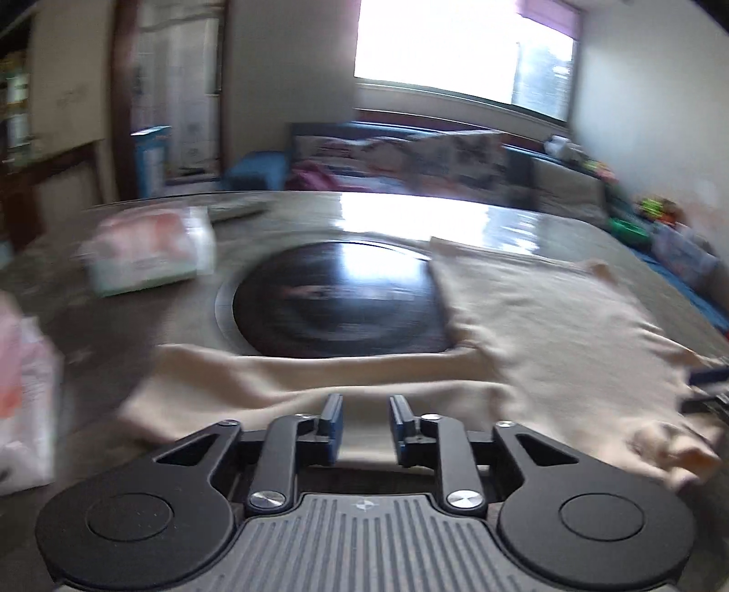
Quick one: how much further out is point x=563, y=74 than point x=451, y=288? 178.1 cm
What depth does the camera see the sweater at x=546, y=318 at? 29.1 cm
Give me the depth of point x=600, y=297. 34.1 cm
What's the distance to point x=243, y=161 from the camera position? 134.5 cm
Point x=622, y=115 further away than point x=95, y=248? yep
What's the distance between the sweater at x=546, y=318 and point x=622, y=115? 281.6 cm
